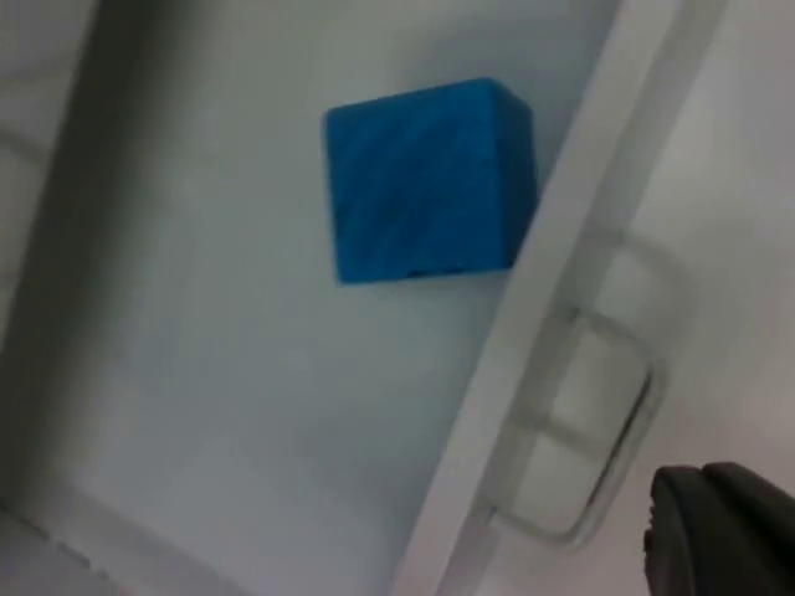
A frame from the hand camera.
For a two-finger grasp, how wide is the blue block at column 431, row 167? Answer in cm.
6.4 cm

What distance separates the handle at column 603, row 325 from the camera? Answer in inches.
9.4 in

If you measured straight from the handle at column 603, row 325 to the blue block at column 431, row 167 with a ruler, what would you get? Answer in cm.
7.9 cm

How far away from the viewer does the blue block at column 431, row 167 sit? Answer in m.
0.203 m

